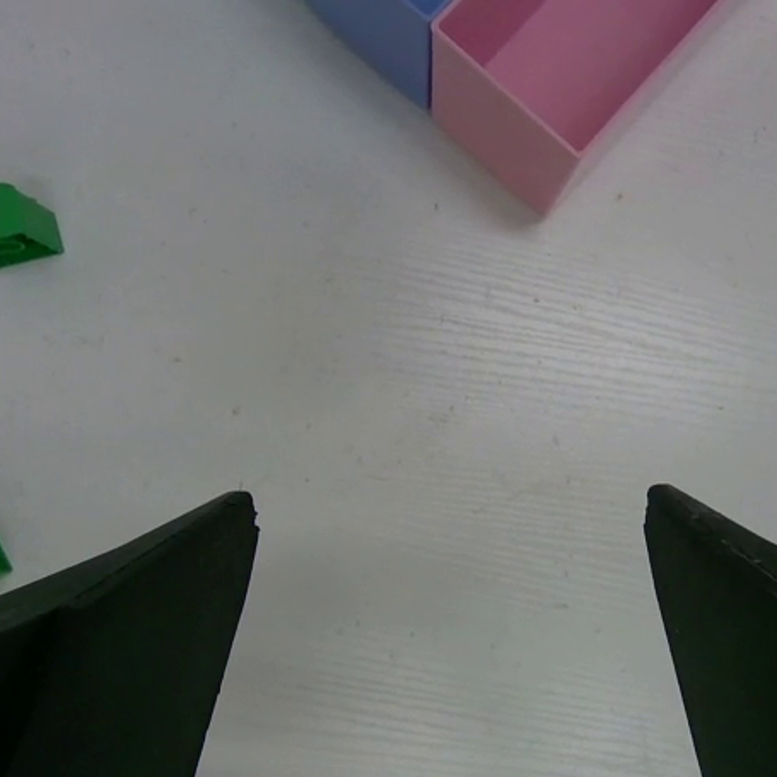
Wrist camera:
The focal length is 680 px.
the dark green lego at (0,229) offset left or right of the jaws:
left by 18 centimetres
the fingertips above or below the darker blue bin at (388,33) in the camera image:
below
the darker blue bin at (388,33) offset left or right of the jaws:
left by 3 centimetres
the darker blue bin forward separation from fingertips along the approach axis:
21 centimetres
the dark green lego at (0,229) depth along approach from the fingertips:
15 centimetres
